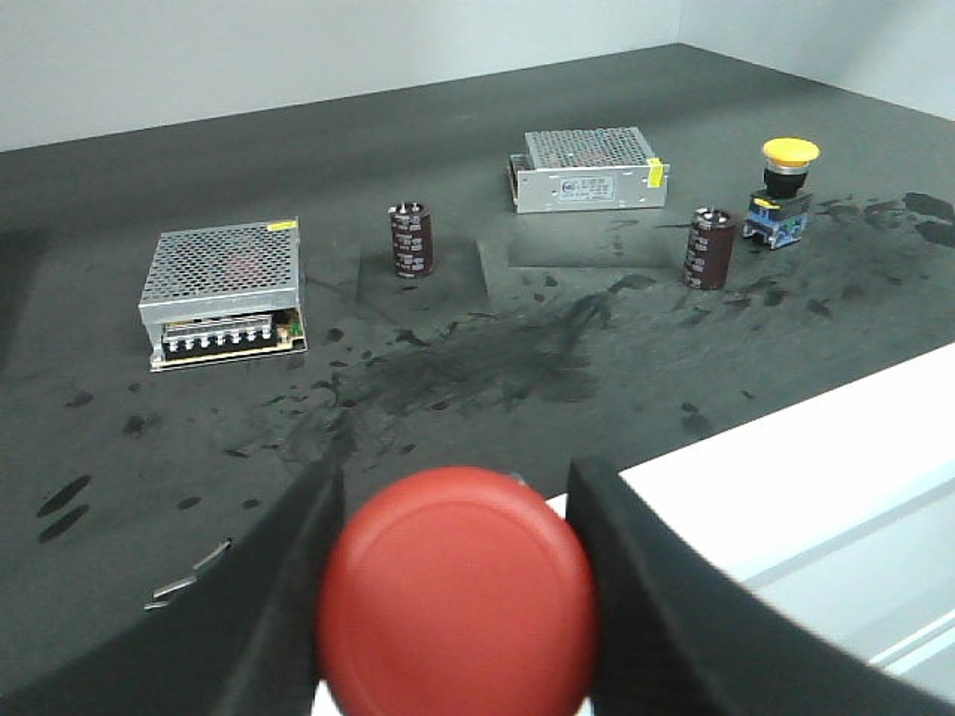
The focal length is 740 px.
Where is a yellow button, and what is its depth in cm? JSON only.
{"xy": [787, 149], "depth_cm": 54.2}
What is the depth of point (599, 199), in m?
0.640
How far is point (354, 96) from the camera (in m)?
0.964
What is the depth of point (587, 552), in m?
0.102
